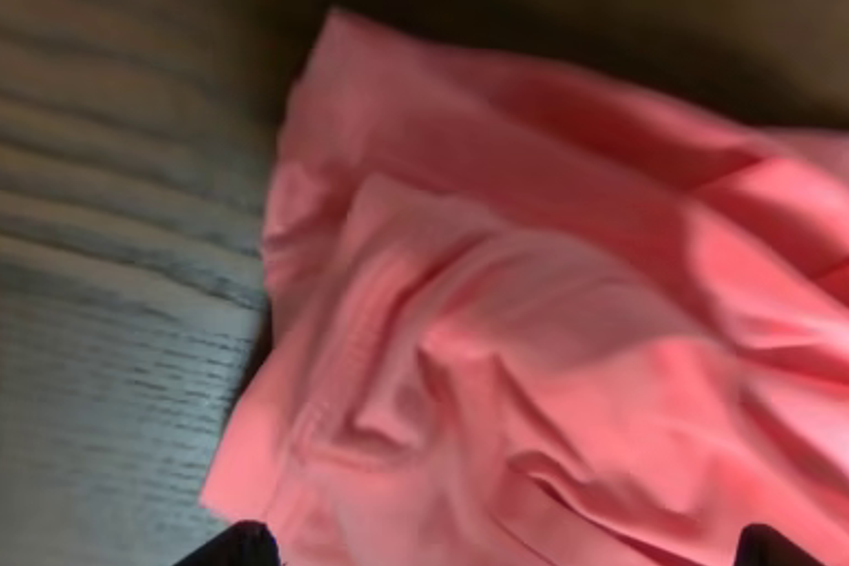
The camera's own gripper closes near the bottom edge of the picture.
What forward advance puts the fingertips level with the pink cloth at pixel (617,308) in cm? Number only.
=> 7.2
Left/right offset of the pink cloth with respect to the end effector in cm? Number only. Count right as positive.
=> 2.8
